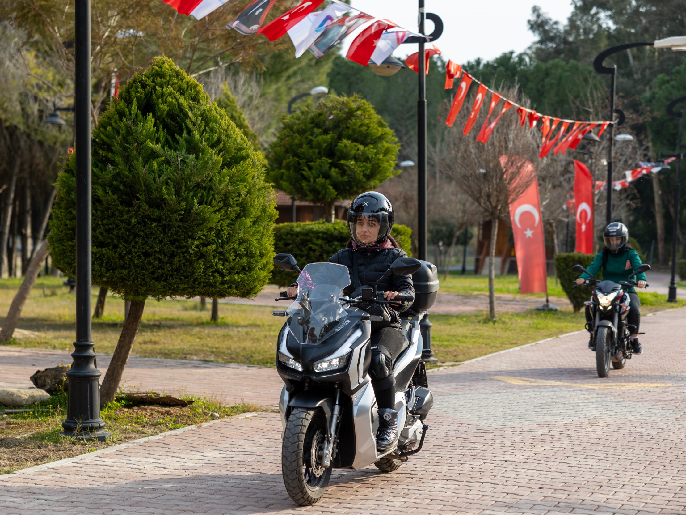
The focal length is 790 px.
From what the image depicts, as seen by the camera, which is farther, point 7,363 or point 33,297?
point 33,297

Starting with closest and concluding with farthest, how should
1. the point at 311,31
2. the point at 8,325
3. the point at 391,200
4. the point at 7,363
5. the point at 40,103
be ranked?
the point at 311,31 < the point at 7,363 < the point at 8,325 < the point at 40,103 < the point at 391,200

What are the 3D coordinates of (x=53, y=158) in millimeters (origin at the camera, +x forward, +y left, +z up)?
(34077, 12592, 4303)

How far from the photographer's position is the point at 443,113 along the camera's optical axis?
2480cm

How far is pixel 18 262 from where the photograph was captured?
7144 cm

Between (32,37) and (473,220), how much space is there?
101 feet

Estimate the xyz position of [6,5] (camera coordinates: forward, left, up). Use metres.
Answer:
(13.69, 5.89, 4.41)

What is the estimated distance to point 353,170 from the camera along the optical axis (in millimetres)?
16101

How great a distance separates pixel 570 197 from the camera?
37086 mm

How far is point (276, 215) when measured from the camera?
769 cm

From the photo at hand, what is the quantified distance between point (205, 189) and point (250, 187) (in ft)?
1.70

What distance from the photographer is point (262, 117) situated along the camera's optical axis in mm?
29432

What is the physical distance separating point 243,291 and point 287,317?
2623 mm

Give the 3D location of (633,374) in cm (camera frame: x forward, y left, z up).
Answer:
(989, -361, -145)

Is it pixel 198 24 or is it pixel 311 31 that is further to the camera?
pixel 198 24

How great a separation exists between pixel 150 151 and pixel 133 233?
727mm

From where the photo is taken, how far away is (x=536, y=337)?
47.2ft

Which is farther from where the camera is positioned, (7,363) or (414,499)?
(7,363)

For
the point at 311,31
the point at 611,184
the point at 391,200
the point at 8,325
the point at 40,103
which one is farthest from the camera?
the point at 391,200

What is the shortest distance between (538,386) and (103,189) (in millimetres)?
5273

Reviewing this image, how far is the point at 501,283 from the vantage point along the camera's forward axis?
118ft

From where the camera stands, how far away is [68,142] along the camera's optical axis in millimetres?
32444

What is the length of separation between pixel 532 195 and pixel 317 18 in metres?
10.6
